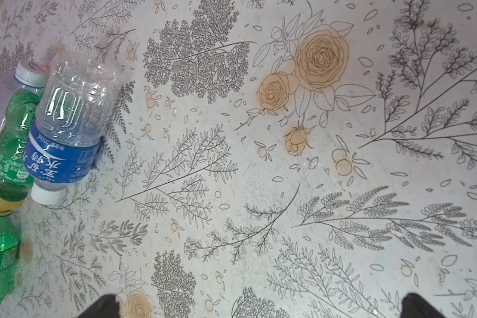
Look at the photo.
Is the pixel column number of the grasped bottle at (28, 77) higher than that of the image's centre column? No.
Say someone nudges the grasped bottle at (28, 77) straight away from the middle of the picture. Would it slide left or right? Left.
